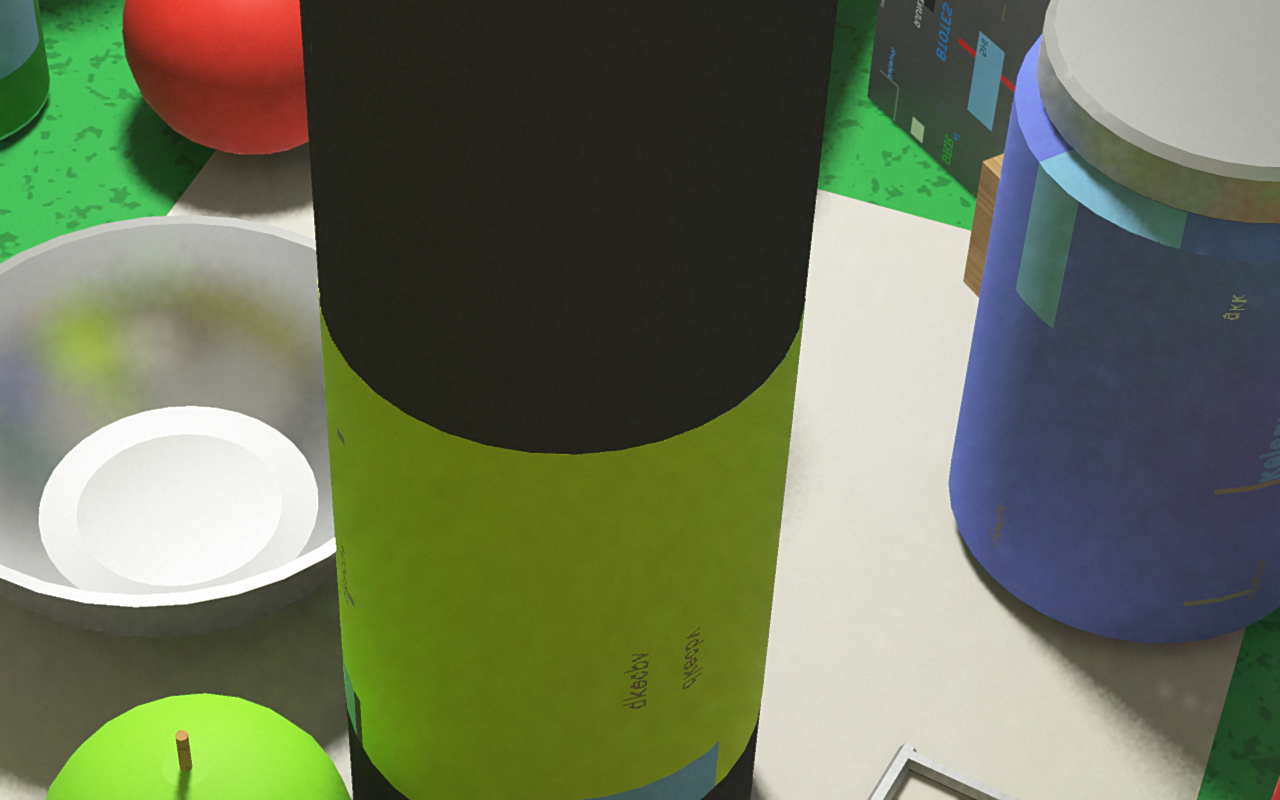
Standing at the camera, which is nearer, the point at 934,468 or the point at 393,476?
the point at 393,476

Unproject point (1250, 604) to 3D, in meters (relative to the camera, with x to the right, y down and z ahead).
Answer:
(0.141, 0.047, 0.632)

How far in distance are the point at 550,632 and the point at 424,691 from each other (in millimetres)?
37

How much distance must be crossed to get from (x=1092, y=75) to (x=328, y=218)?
0.18m

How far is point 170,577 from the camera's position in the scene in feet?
2.10

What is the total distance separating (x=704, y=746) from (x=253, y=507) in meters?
0.16

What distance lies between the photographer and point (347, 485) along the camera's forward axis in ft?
1.66

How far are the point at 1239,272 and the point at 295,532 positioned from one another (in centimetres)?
23.3

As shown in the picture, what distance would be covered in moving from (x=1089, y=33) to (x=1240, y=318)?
0.07 m

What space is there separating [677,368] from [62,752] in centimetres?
21.9

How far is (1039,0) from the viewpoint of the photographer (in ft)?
2.26

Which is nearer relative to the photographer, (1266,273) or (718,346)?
(718,346)

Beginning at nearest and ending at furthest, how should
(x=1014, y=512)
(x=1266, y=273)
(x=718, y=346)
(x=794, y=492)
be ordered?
(x=718, y=346)
(x=1266, y=273)
(x=1014, y=512)
(x=794, y=492)

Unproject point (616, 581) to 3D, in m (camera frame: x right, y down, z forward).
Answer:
(-0.004, 0.033, 0.491)

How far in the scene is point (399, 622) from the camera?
51.5 centimetres

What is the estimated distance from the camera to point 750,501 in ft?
1.64

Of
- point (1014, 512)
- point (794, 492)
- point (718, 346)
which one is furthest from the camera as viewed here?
point (794, 492)

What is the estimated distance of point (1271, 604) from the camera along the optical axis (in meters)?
0.64

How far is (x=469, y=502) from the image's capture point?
0.48m

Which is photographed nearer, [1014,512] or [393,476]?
[393,476]

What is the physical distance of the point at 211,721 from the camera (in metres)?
0.54

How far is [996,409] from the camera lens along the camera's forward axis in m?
0.62

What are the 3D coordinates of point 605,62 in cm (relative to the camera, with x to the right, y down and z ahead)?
(-0.5, -5.0, 40.8)
